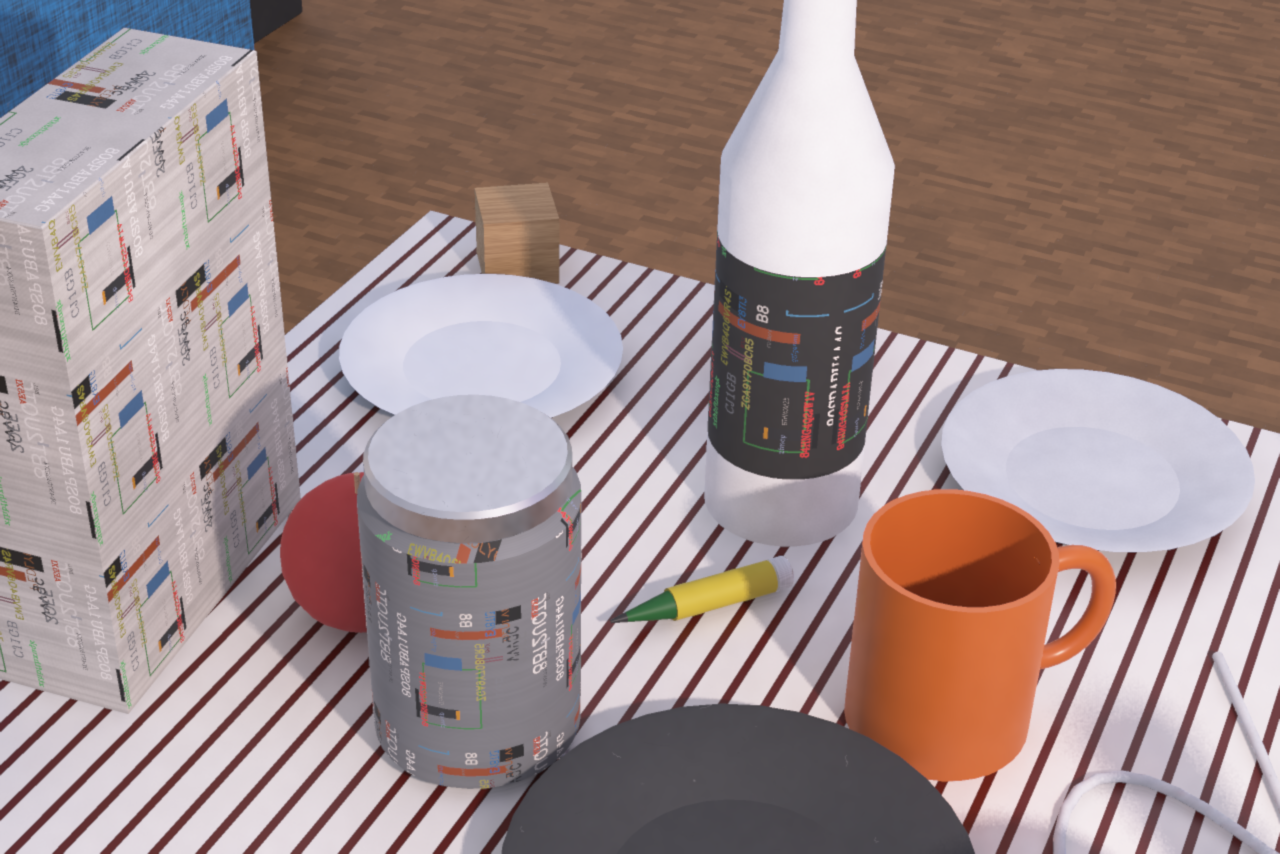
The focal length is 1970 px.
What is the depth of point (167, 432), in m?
0.821
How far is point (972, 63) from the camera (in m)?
3.124
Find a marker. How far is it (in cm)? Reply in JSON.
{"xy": [714, 592], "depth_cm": 89.4}
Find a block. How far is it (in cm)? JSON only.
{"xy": [517, 231], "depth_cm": 110.9}
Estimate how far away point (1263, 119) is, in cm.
298.4
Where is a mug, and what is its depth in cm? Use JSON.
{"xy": [958, 658], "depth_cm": 77.9}
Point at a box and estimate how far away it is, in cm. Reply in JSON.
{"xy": [135, 362], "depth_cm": 78.4}
